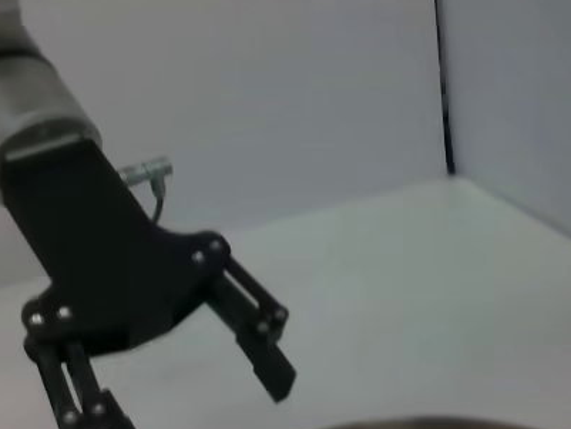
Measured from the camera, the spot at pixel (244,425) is 0.563 m away.
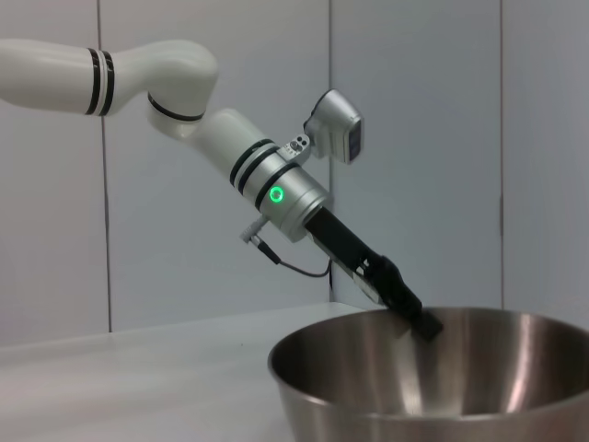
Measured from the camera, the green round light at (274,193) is 0.525 m away.
